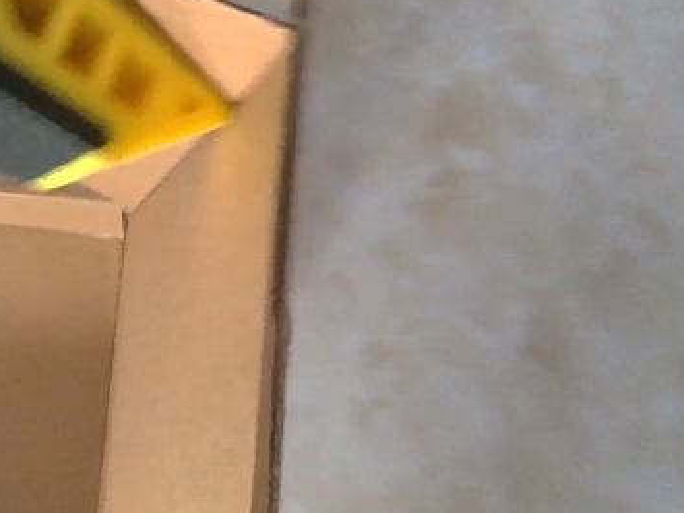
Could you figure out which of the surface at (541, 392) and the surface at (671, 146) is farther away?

the surface at (671, 146)

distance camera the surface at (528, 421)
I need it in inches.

14.4 inches

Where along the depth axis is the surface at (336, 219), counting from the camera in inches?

14.8 inches

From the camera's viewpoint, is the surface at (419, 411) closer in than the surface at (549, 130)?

yes

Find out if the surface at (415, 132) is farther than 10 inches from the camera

yes

